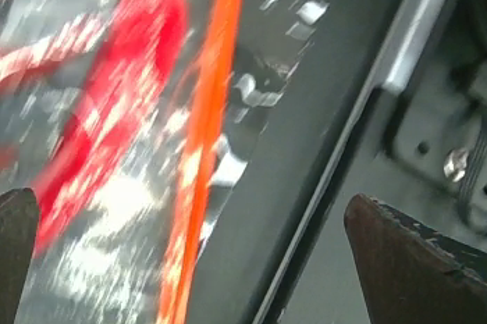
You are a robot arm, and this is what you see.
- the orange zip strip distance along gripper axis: 7.4 centimetres.
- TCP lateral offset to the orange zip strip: Right by 0.4 centimetres.
